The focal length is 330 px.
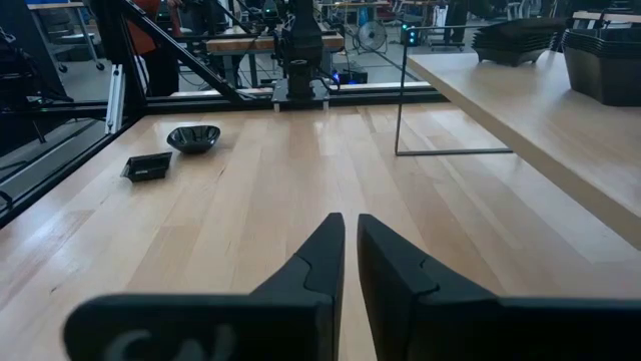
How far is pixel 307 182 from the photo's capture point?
0.463m

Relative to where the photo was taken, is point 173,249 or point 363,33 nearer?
point 173,249

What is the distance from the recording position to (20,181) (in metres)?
0.478

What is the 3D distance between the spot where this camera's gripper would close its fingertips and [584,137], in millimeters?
237

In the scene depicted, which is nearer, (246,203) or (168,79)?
(246,203)

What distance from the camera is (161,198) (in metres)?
0.437

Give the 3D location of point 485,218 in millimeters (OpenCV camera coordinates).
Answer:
(195, 42, 381)

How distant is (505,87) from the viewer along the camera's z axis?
0.376 metres

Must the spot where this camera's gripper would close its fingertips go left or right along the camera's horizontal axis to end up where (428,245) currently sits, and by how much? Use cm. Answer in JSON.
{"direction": "right", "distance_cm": 10.4}

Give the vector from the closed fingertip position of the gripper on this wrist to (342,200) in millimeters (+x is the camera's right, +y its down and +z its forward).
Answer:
(18, 4, 311)

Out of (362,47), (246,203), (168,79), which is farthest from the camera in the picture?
(362,47)

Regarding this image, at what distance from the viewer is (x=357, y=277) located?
30.5 cm

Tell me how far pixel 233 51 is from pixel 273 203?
54.06 inches

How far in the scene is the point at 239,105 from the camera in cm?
74.1

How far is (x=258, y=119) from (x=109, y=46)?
0.358 metres

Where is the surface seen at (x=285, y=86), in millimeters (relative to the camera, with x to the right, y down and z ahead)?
(-80, -227, 771)

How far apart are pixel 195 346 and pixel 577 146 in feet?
0.920

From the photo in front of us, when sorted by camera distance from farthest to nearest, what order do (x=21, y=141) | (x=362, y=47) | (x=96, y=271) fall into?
(x=362, y=47) → (x=21, y=141) → (x=96, y=271)

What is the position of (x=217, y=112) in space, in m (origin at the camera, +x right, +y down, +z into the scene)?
(-0.232, -0.158, 0.739)

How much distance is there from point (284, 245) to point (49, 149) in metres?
0.510

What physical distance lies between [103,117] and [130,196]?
0.363 m

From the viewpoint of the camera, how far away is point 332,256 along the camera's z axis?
75 millimetres

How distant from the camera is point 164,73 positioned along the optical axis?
80.9 cm

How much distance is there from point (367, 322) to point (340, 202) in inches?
7.06

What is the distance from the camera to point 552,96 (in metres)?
0.340

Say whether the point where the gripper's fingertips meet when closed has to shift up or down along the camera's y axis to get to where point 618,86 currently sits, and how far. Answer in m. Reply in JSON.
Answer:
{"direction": "up", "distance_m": 0.110}

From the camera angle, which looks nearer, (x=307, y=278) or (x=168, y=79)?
(x=307, y=278)
